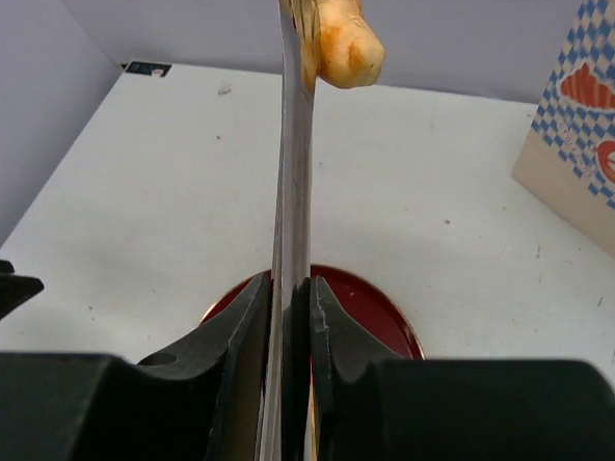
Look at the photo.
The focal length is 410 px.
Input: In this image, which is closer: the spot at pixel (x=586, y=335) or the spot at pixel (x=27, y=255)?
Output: the spot at pixel (x=586, y=335)
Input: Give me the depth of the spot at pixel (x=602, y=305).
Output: roughly 44.9 centimetres
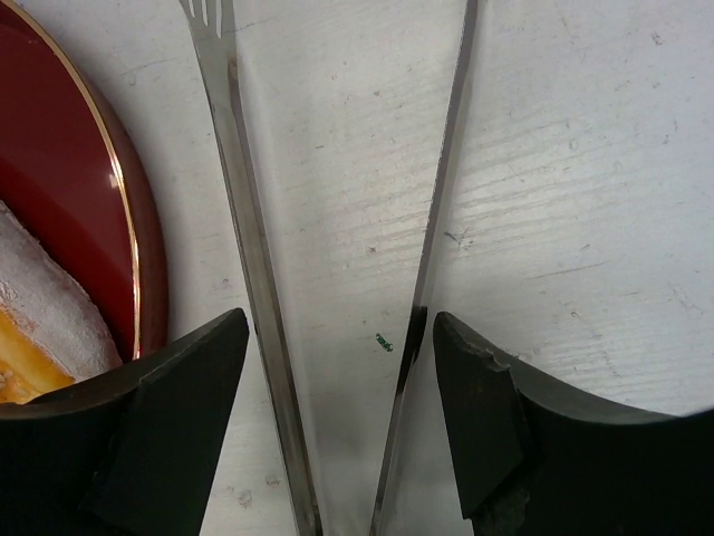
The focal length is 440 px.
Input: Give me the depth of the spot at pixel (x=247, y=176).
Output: roughly 17.7 centimetres
